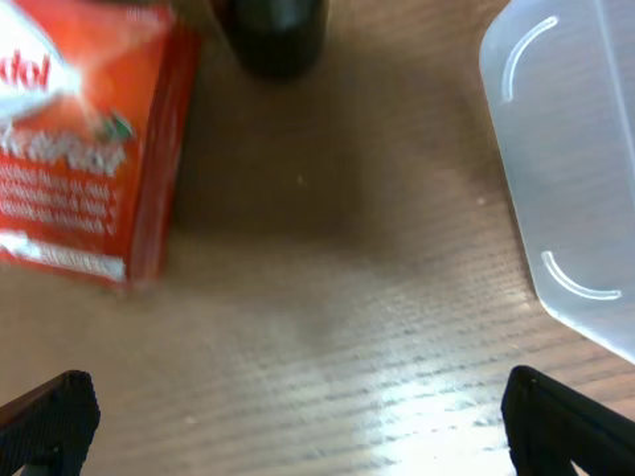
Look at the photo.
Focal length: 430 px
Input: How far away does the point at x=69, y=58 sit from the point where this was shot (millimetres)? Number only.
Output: 118
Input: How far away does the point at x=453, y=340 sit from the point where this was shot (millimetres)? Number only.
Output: 161
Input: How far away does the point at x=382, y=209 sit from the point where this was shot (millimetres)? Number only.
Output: 157
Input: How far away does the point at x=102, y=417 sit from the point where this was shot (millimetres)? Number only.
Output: 161
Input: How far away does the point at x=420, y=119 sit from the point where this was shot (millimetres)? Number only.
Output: 155
